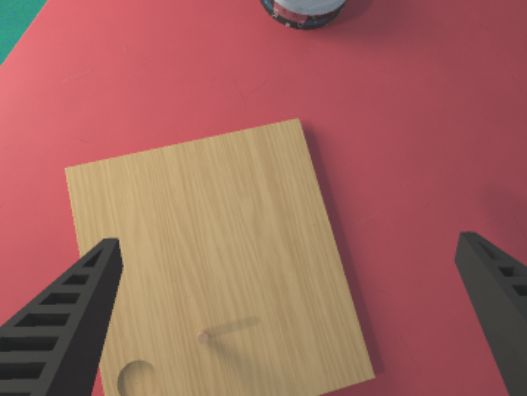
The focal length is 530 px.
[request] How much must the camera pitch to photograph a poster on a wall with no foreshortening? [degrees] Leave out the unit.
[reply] 77
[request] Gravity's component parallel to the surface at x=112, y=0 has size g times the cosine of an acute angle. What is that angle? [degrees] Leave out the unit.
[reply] 90
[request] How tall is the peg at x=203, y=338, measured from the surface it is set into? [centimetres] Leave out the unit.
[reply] 4
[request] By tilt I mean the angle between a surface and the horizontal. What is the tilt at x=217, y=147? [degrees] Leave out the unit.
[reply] 0
